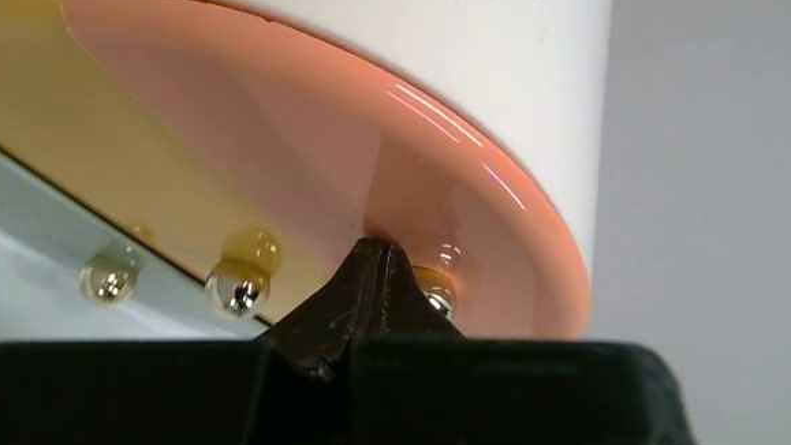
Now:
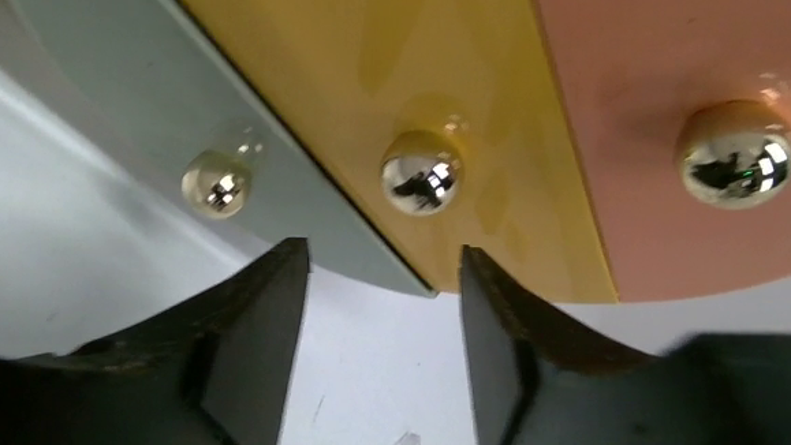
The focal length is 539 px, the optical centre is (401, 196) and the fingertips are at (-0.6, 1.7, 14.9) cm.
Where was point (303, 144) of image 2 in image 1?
[164, 257]
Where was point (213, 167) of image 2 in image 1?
[102, 268]
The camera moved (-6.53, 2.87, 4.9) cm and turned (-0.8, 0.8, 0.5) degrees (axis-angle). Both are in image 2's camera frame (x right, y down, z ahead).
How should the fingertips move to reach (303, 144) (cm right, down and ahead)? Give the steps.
In image 1: (164, 257)
Lens distortion: small
Corrected for the turn = (164, 257) rotated by (0.8, -0.8, -0.5) degrees = (156, 252)
Shift in x = 156 - 303 = -147 px
Pixels from centre = 156 - 401 = -245 px
Depth = (focal length * move right - pixels from centre * move ahead) / shift = (539 * (-6.53) - (-245) * 4.9) / (-147) = (-3519.67 - (-1200.5)) / (-147) = -2319.17 / (-147) = 15.8 cm
Right of the camera = (x - centre x) * depth / focal length = (303 - 401) * 15.8 / 539 = -2.9 cm
Down from the camera = (y - centre y) * depth / focal length = (144 - 196) * 15.8 / 539 = -1.5 cm
From the fingertips = (right, down, depth) - fingertips = (-2.9, -1.5, 15.8) - (-0.6, 1.7, 14.9) = (-2.3, -3.2, 0.9) cm
Is that point where the fingertips would close? no
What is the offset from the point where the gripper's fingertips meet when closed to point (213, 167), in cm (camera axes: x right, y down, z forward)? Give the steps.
In image 1: (102, 268)
Lens distortion: small
Corrected for the turn = (102, 268) rotated by (0.8, -0.8, -0.5) degrees = (93, 264)
Shift in x = 93 - 213 = -120 px
Pixels from centre = 93 - 401 = -308 px
Depth = (focal length * move right - pixels from centre * move ahead) / shift = (539 * (-6.53) - (-308) * 4.9) / (-120) = (-3519.67 - (-1509.2)) / (-120) = -2010.47 / (-120) = 16.8 cm
Right of the camera = (x - centre x) * depth / focal length = (213 - 401) * 16.8 / 539 = -5.9 cm
Down from the camera = (y - centre y) * depth / focal length = (167 - 196) * 16.8 / 539 = -0.9 cm
From the fingertips = (right, down, depth) - fingertips = (-5.9, -0.9, 16.8) - (-0.6, 1.7, 14.9) = (-5.3, -2.6, 1.9) cm
Is that point where the fingertips would close? no
